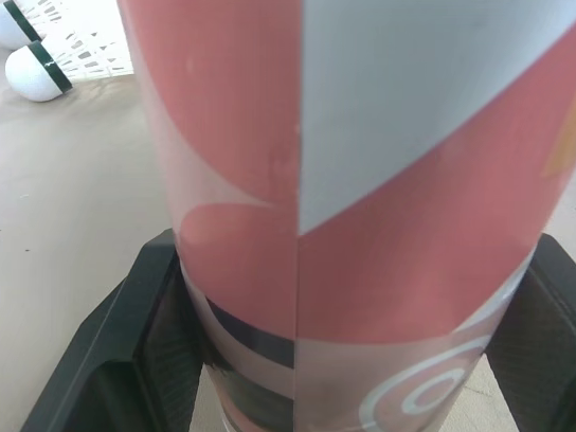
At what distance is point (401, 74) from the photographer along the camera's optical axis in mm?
42

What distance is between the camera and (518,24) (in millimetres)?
39

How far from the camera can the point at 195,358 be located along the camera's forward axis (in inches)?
2.97

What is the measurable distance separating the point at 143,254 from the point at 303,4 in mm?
49

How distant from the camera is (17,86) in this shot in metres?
0.224

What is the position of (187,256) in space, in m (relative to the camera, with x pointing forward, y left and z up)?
(0.061, 0.014, -0.006)

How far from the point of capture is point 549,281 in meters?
0.062

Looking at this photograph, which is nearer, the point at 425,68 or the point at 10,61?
the point at 425,68

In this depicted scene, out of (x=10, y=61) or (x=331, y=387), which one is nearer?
(x=331, y=387)

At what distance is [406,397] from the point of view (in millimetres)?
62

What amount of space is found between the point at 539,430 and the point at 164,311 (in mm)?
62

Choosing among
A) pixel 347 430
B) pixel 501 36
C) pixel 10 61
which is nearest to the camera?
pixel 501 36

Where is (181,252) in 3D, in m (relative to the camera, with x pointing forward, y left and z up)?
(0.064, 0.016, -0.005)

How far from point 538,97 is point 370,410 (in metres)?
0.048

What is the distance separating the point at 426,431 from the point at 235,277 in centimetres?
4.8

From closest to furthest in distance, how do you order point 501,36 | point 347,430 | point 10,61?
point 501,36, point 347,430, point 10,61

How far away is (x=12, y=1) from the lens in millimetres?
246

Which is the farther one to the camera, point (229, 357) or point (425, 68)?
point (229, 357)

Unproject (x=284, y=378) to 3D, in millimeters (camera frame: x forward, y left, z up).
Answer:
(60, 0, -23)

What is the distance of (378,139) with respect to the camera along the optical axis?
4.6 cm

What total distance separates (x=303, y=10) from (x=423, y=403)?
5.9 cm

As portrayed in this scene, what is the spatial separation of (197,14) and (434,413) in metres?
0.070

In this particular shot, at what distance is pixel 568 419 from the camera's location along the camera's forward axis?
0.199 ft
